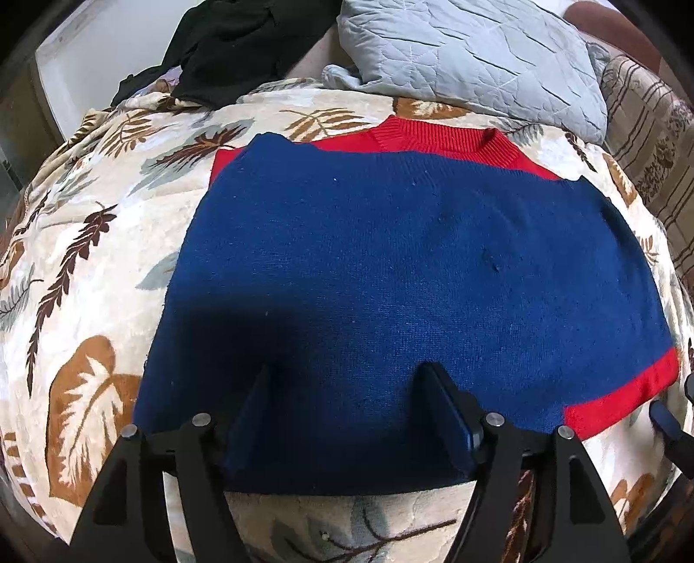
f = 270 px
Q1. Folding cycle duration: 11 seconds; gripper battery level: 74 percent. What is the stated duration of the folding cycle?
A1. The stated duration of the folding cycle is 11 seconds.

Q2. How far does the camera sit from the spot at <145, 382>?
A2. That's 3.8 inches.

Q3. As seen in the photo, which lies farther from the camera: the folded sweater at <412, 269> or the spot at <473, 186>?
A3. I think the spot at <473, 186>.

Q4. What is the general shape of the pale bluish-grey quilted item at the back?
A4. It is roughly rectangular, resembling a pillow.

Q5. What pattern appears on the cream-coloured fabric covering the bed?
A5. The fabric bears a printed pattern of leaves.

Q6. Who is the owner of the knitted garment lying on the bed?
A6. The photo cannot show that.

